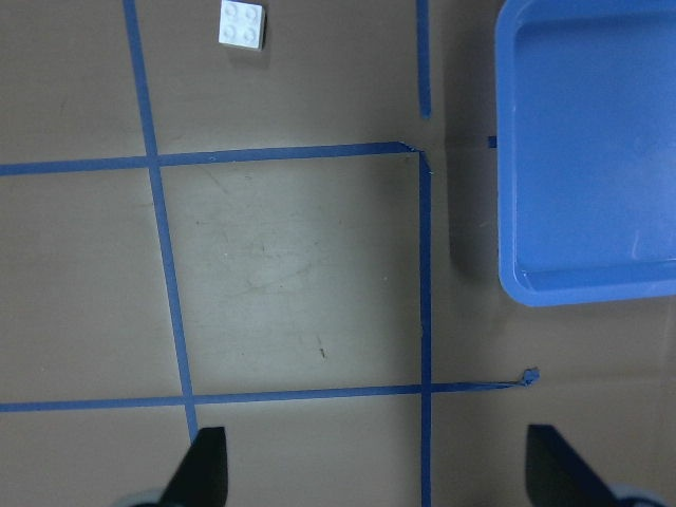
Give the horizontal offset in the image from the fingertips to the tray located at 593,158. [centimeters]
21.0 cm right

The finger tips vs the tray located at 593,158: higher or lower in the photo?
lower

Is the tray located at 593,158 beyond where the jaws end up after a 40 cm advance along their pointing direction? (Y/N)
N

